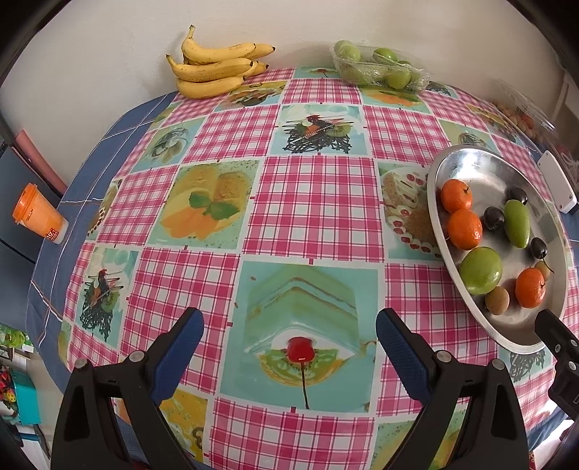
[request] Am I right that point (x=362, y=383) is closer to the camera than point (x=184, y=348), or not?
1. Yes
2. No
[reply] 2
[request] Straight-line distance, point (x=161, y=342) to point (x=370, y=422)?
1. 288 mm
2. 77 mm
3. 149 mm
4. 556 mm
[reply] 3
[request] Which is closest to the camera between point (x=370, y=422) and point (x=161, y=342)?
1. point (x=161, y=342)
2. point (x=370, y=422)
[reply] 1
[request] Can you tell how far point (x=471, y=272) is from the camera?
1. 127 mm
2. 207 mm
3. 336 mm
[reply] 1
